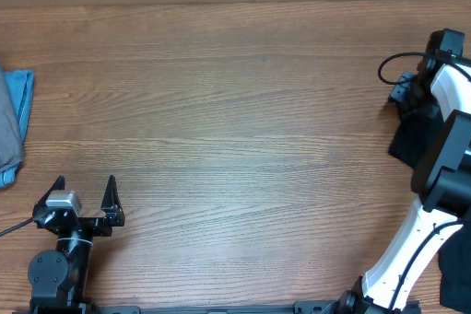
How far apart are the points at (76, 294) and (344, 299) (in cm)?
44.6
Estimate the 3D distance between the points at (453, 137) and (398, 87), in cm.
38.1
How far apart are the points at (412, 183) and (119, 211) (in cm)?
46.9
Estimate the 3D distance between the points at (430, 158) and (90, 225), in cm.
51.5
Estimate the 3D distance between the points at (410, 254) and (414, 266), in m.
0.022
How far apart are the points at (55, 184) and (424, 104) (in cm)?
73.9
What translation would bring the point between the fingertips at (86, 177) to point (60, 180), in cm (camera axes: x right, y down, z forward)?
-4.7, 0.7, 0.3
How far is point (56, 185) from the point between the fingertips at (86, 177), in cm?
5.3
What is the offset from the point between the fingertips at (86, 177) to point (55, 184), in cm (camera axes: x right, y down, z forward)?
-5.0, 1.2, -1.3
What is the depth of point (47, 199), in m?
0.720
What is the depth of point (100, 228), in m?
0.695
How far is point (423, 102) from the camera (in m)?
0.845
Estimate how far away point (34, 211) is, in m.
0.706
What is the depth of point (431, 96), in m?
0.799
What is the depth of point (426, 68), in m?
0.733
